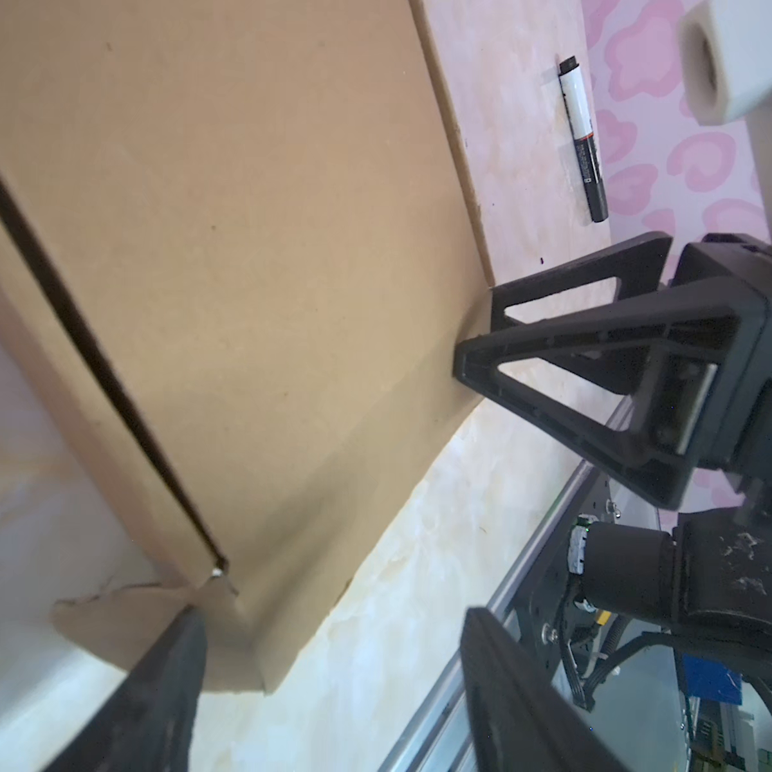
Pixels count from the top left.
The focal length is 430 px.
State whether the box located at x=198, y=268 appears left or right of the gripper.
left

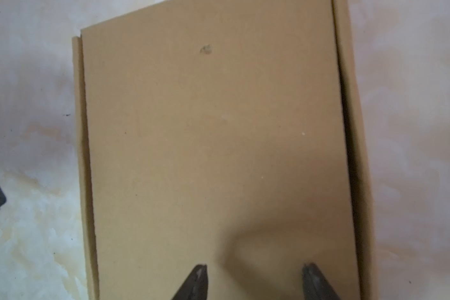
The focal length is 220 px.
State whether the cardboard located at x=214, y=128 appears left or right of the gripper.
left

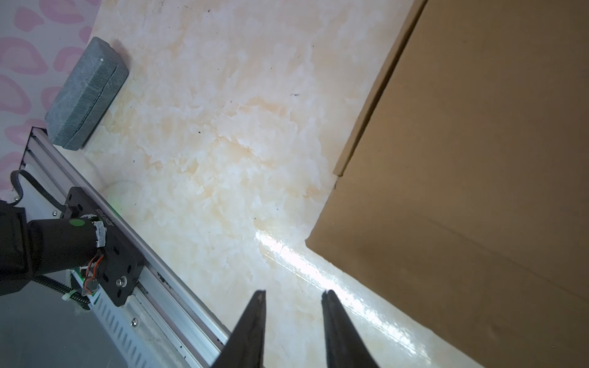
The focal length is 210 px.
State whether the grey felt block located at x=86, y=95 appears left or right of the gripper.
left

